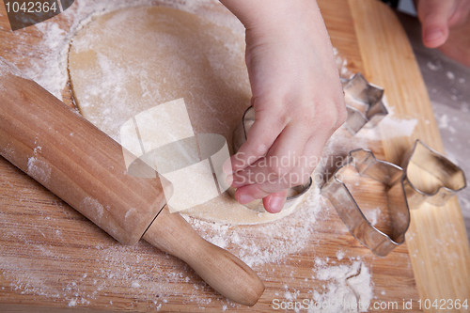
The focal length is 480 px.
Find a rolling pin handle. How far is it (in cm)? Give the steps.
Position in the image: (205, 258)
Edge pixels: (153, 222), (258, 297)
Apparent size = √((258 − 153)² + (297 − 222)²) = 129 px
Physical size ≈ 7.8 cm
Depth = focal length × physical size / apparent size = 480 × 7.8 / 129 = 29.0 cm
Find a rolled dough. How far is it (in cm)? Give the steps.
Position in the image: (161, 76)
Edge pixels: (93, 20), (294, 206)
Apparent size = √((294 − 93)² + (206 − 20)²) = 274 px
Physical size ≈ 20.3 cm
Depth = focal length × physical size / apparent size = 480 × 20.3 / 274 = 35.6 cm
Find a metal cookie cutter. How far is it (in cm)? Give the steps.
Position in the image: (355, 211)
Edge pixels: (351, 151), (390, 251)
Apparent size = √((390 − 351)² + (251 − 151)²) = 107 px
Physical size ≈ 8.0 cm
Depth = focal length × physical size / apparent size = 480 × 8.0 / 107 = 35.9 cm
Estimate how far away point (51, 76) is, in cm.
33.1
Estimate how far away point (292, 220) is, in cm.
34.2
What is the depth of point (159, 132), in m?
0.33
